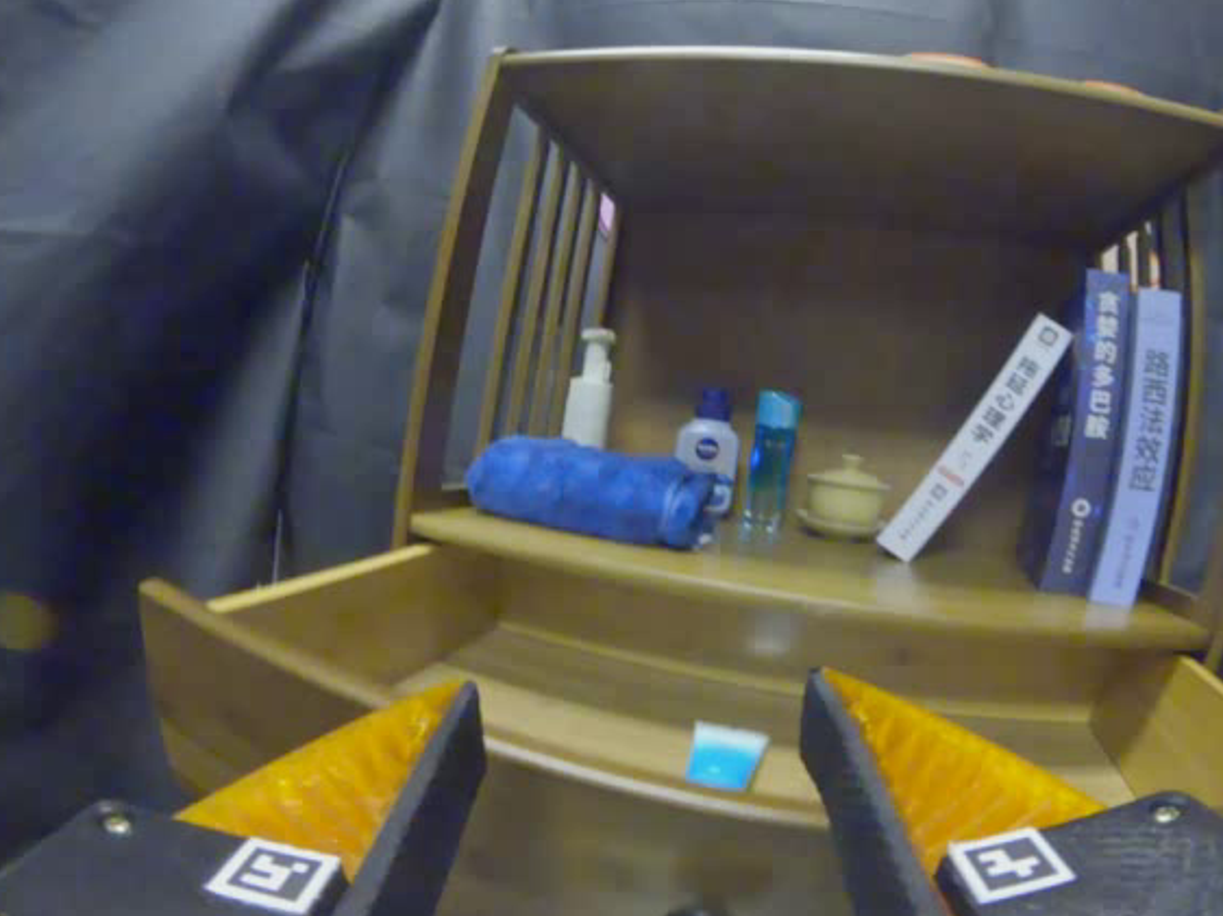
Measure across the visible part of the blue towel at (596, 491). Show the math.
Actual size ~ 16.7 cm
Edges: (468, 471), (704, 509)
Size in the image = sqrt((704 - 468)**2 + (509 - 471)**2) = 239 px
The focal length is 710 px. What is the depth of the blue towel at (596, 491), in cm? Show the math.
Depth = focal length * actual size / size in the image = 710 * 16.7 / 239 = 49.6 cm
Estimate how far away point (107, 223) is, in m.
0.505
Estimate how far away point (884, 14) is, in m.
0.766
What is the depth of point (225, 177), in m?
0.626
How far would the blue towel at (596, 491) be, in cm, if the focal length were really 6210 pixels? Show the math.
Depth = focal length * actual size / size in the image = 6210 * 16.7 / 239 = 433.9 cm
